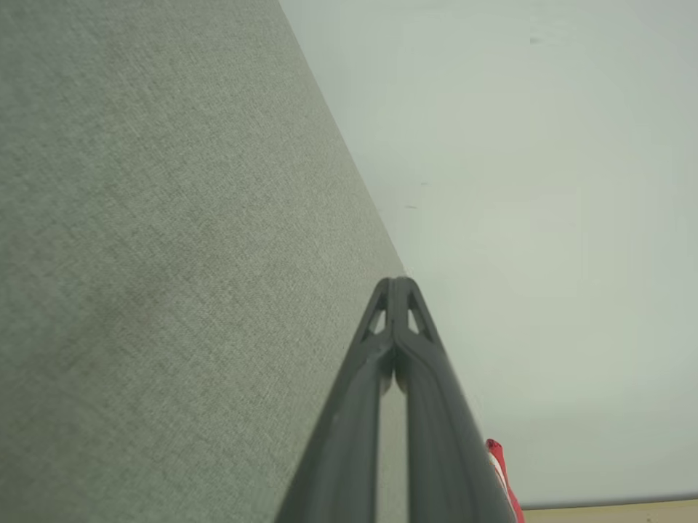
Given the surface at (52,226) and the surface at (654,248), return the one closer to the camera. The surface at (52,226) is nearer.
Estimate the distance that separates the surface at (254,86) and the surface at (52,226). 14.8 cm or so.
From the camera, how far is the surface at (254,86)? Maybe 22.3 cm.
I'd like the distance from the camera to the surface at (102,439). It's about 12.0 cm away.
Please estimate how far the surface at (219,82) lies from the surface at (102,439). About 17.1 cm, straight-line.
